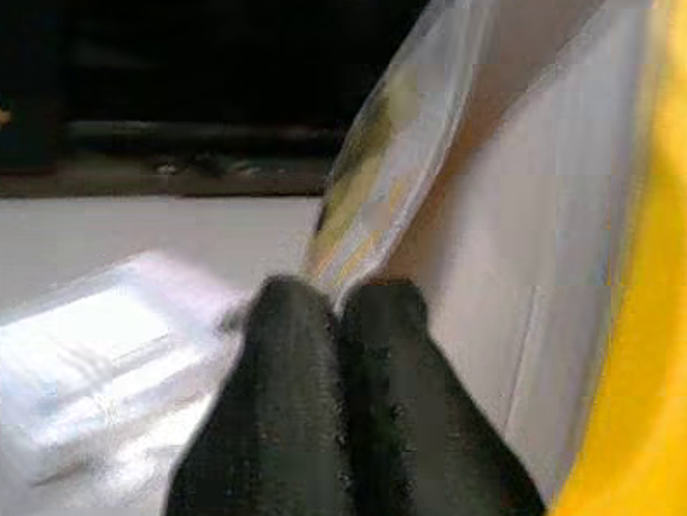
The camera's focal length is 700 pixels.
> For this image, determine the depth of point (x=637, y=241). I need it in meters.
0.070
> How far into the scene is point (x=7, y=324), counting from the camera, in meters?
0.396
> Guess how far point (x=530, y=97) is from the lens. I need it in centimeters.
12.1
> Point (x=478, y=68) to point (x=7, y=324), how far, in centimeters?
36.1
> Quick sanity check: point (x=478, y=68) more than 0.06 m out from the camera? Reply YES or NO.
YES.
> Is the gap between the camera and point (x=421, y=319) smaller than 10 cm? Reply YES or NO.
YES.
